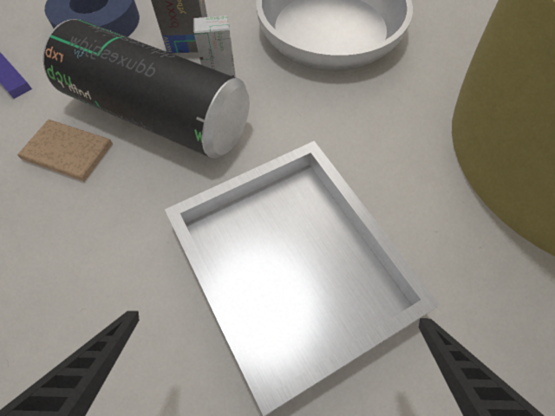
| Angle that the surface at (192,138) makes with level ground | 79 deg |
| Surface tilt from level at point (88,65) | 38 deg |
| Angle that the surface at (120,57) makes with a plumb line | 79 deg |
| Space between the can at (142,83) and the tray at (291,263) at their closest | 2.3 cm |
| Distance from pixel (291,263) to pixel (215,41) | 15.7 cm |
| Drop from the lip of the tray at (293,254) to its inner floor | 1.3 cm |
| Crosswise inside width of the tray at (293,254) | 8.9 cm |
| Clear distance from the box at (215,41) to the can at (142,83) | 0.9 cm |
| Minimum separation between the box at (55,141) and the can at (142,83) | 1.6 cm |
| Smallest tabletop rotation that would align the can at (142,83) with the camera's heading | 62 deg |
